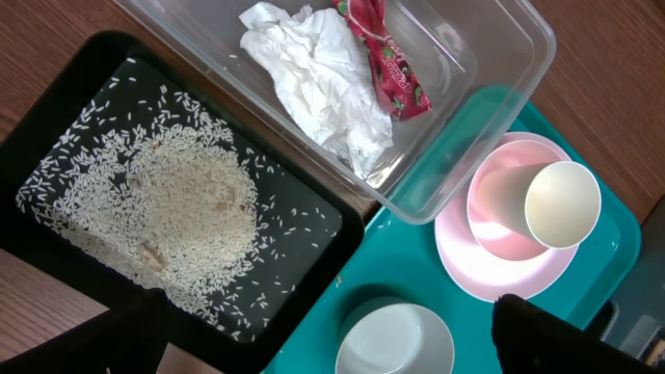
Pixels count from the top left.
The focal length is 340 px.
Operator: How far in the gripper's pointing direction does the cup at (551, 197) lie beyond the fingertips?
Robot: 20.0 centimeters
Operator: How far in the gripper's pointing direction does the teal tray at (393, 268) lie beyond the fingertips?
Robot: 21.5 centimeters
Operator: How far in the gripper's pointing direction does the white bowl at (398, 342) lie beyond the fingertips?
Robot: 18.4 centimeters
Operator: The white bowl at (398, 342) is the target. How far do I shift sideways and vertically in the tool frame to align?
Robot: right by 7.1 centimeters and down by 23.9 centimeters
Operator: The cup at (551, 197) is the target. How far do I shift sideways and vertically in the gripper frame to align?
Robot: right by 19.9 centimeters and down by 7.0 centimeters
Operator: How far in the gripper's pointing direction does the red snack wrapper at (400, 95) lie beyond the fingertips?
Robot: 22.3 centimeters
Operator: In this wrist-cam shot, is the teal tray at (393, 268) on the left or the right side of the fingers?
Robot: right
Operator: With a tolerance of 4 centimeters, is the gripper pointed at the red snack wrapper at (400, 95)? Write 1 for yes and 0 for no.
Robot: 0
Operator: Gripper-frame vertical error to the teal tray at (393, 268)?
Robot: down by 16.4 centimeters
